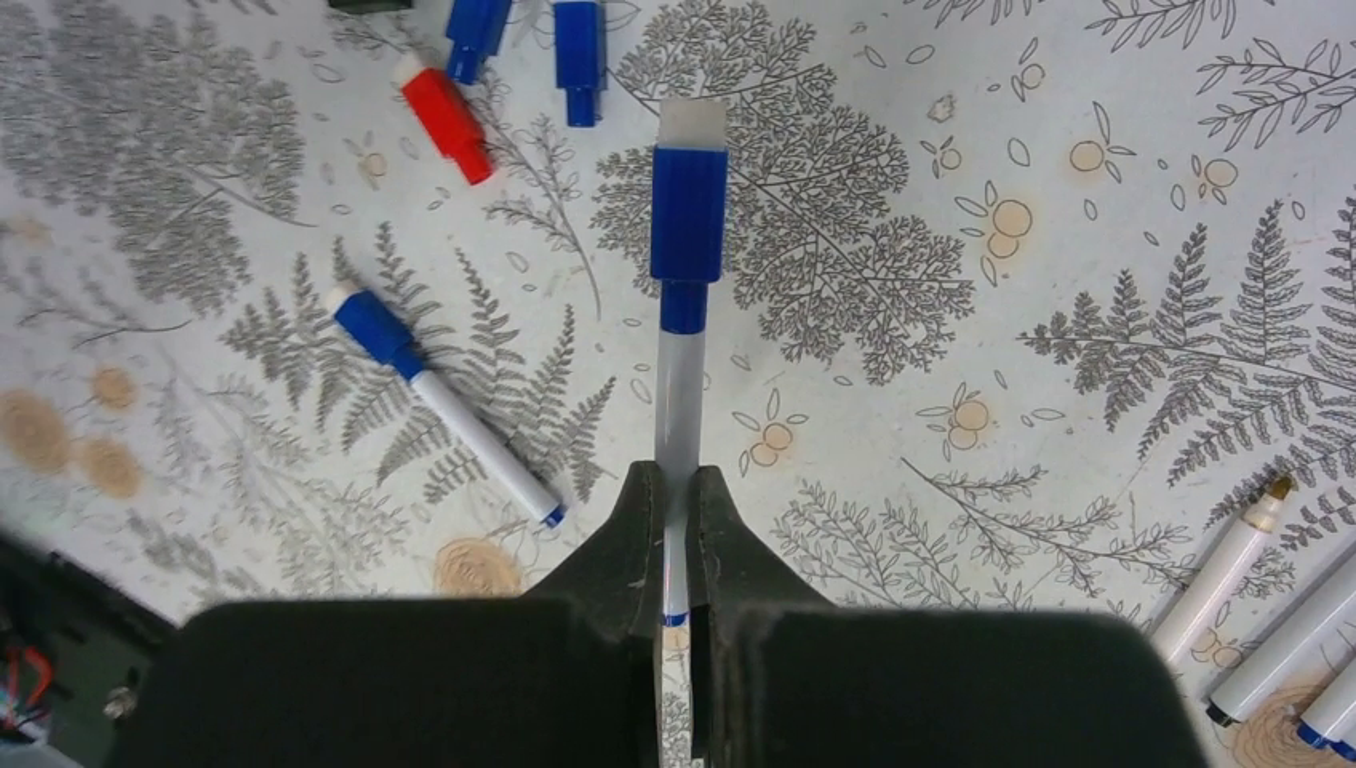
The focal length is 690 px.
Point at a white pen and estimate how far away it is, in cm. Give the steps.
Position in the image: (365, 319)
Edges: (335, 288), (562, 515)
Span in the image = √((562 - 335)² + (515 - 288)²) = 321 px
Actual span ≈ 11.6 cm
Depth = focal length · actual span / span in the image = 690 · 11.6 / 321 = 24.9 cm
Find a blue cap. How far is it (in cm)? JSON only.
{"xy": [581, 48], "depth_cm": 19.8}
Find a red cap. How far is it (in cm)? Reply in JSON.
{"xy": [430, 92], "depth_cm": 20.9}
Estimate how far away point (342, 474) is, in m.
0.273
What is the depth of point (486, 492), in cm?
26.1
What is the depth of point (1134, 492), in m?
0.212
